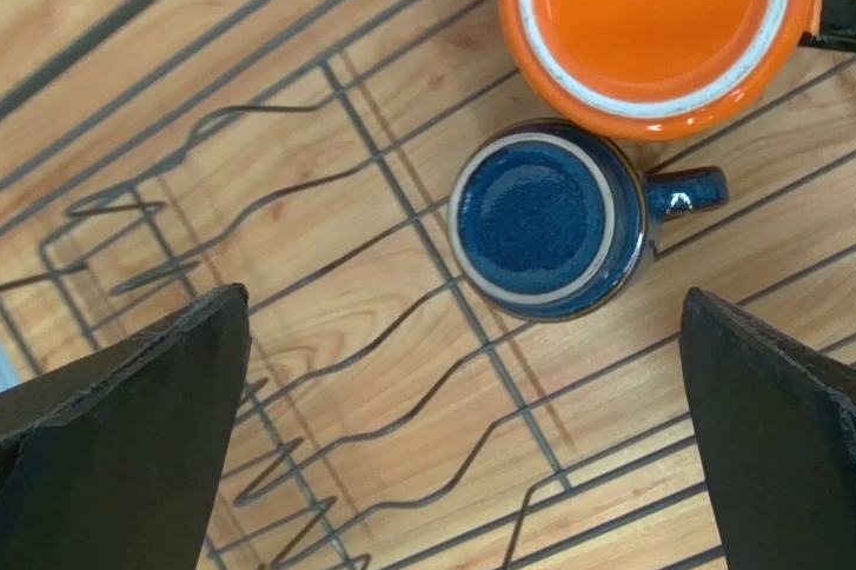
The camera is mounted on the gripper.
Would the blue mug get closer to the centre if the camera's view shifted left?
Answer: no
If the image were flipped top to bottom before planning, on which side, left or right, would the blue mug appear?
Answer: right
